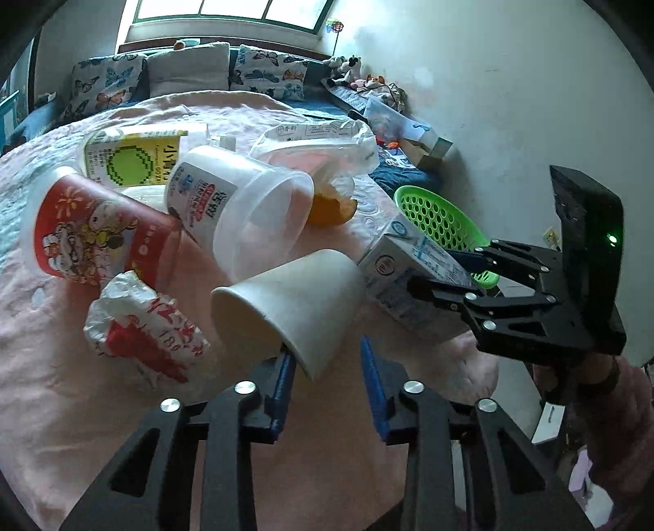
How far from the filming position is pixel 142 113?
0.295 meters

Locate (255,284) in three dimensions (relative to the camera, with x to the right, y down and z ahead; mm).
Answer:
(-35, 3, 120)

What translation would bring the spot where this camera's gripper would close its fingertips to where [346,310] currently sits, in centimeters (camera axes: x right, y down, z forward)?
(1.2, -1.6, 1.3)

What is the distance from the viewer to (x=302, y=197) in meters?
0.190

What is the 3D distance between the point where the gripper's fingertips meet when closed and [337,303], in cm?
2.3

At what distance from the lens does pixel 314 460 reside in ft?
0.415

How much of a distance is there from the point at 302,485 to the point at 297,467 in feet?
0.042

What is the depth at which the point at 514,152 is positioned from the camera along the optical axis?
1.052m

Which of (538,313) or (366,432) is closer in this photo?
(538,313)

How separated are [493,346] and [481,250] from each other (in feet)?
0.325

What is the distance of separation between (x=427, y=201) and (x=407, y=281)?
432 millimetres

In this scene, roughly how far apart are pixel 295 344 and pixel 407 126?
1691mm

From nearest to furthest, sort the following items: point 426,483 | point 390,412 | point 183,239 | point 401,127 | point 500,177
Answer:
point 426,483, point 390,412, point 183,239, point 500,177, point 401,127

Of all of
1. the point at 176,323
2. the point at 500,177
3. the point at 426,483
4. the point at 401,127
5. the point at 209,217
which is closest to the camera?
the point at 426,483

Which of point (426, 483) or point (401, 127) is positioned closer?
point (426, 483)

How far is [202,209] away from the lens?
138 millimetres

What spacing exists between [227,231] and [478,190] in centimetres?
166.8

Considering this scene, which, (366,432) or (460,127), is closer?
(366,432)

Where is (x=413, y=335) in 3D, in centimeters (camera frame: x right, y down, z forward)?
(7.8, 5.2, 21.4)

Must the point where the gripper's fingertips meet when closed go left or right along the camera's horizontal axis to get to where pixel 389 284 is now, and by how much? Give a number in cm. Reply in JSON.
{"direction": "right", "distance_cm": 4.8}

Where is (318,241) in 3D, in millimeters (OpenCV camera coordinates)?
(-8, -36, 243)

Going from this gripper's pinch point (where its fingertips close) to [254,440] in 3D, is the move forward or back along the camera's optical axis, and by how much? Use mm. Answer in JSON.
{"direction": "back", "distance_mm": 65}

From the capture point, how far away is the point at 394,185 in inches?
46.07

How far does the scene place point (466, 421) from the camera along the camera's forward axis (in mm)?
61

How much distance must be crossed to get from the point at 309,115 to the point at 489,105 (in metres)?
1.183

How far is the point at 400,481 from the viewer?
131 mm

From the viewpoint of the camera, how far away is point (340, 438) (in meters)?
0.141
